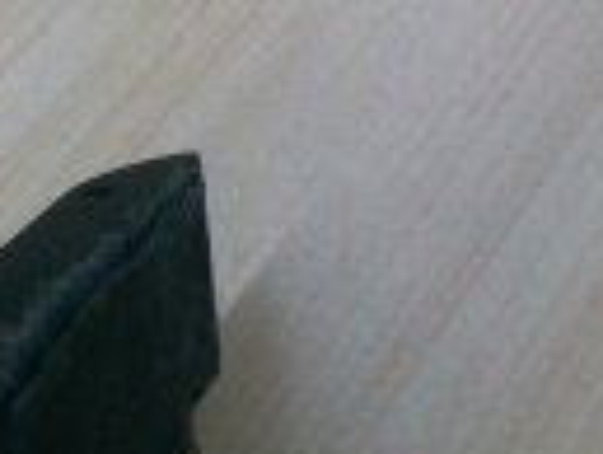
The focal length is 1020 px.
| pixel (273, 432) distance from viewpoint | 104 mm |
| distance from camera to pixel (535, 21) | 118 mm |
| pixel (189, 442) depth estimate | 94 mm |
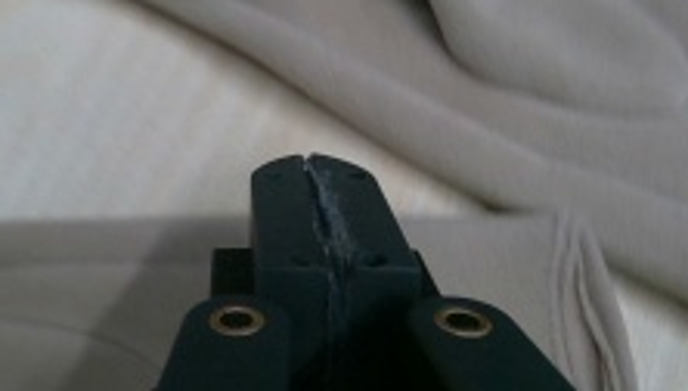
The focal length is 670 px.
| pixel (215, 215) distance from viewpoint | 128 mm |
| distance from camera to pixel (426, 138) | 140 mm |
| pixel (264, 63) depth estimate | 139 mm |
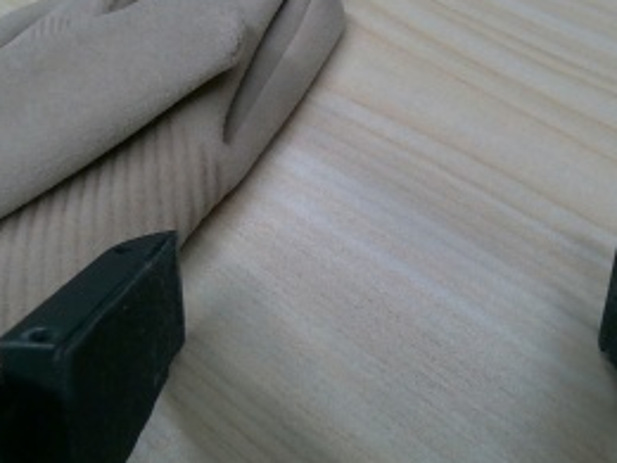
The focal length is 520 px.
| pixel (606, 188) distance from viewpoint | 116 mm |
| distance from camera to pixel (271, 58) | 127 mm |
| pixel (573, 48) depth estimate | 136 mm |
